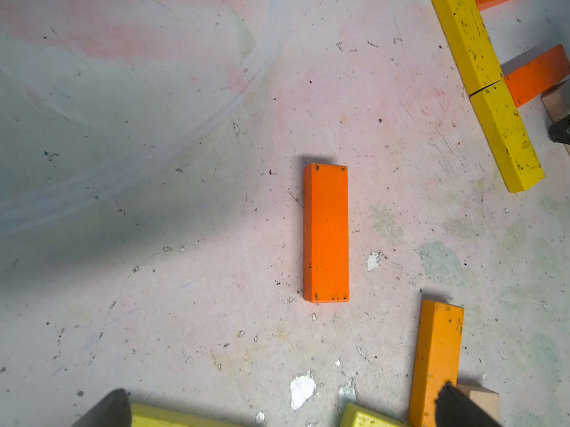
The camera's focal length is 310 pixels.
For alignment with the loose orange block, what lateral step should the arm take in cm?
right by 2.9
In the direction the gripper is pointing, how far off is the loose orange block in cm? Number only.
12.1
